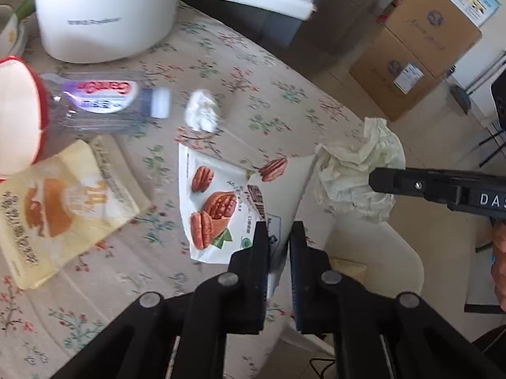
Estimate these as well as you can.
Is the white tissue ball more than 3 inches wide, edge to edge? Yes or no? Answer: No.
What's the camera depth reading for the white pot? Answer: Somewhere near 7.1 inches.
